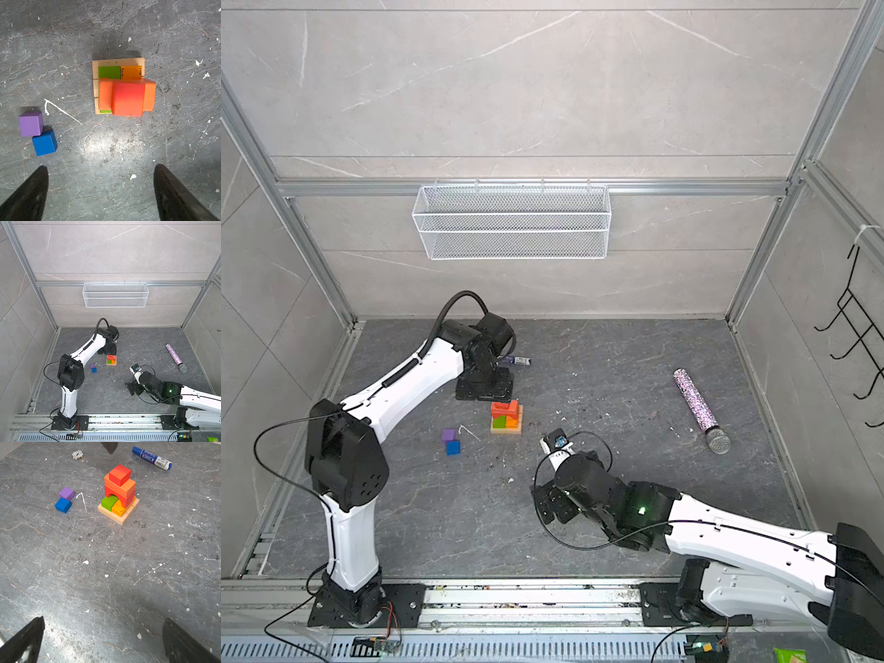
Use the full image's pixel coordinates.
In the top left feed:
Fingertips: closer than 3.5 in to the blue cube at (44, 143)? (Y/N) N.
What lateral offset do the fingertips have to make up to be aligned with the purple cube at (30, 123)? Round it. Left: 10 cm.
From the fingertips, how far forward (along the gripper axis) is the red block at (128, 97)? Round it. 6 cm.
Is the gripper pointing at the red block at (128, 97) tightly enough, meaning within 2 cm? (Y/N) N.
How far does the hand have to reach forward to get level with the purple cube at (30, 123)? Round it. 12 cm.
